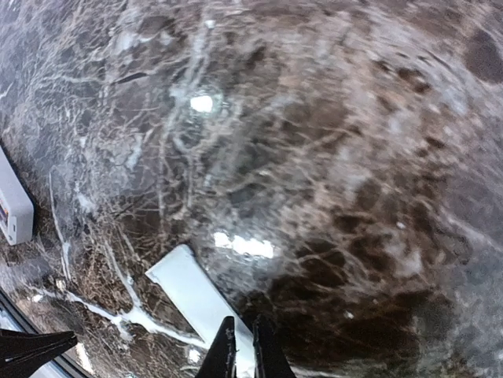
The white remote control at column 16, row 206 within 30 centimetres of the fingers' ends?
yes
